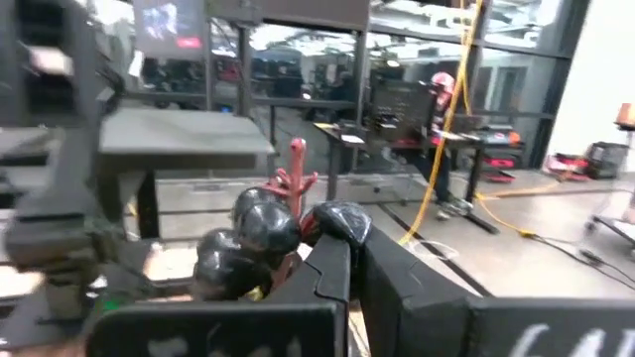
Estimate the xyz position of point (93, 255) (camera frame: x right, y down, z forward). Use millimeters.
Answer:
(-252, 84, 348)

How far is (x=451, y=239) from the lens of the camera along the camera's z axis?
2467mm

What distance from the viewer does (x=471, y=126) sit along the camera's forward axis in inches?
97.46

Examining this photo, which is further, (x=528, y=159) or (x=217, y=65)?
(x=528, y=159)

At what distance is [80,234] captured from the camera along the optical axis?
1.088 feet

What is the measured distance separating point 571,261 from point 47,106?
2.941 m

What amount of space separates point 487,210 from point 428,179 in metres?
0.899

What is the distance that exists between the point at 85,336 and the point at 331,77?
3306 mm

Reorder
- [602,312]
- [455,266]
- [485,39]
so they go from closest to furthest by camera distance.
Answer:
[602,312] → [455,266] → [485,39]

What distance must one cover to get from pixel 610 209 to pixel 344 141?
9.388 feet

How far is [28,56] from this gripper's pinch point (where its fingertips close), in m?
0.165

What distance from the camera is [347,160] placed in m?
3.456

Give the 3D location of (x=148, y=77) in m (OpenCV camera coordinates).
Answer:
(-1.678, -0.962, 3.054)

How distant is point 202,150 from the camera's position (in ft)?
2.365

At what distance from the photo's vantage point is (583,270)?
7.192ft

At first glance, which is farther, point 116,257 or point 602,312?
point 116,257

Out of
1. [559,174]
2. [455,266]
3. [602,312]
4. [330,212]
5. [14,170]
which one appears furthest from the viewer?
[559,174]

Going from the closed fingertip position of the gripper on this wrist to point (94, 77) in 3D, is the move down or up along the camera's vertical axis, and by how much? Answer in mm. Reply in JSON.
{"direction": "up", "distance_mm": 71}

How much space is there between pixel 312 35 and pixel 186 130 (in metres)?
2.719

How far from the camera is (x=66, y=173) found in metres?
0.361

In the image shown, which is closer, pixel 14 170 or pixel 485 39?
pixel 14 170

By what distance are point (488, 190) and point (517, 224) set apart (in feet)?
2.587

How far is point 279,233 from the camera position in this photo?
0.111m

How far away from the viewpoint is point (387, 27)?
11.018 feet

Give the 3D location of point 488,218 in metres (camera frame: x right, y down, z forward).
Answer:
(1.484, 0.363, 2.883)

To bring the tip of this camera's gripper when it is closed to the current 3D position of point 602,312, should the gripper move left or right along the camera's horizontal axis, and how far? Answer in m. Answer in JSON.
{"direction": "right", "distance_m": 0.020}

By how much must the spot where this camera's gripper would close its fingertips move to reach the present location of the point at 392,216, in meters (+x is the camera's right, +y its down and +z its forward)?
(0.579, 0.311, 2.655)
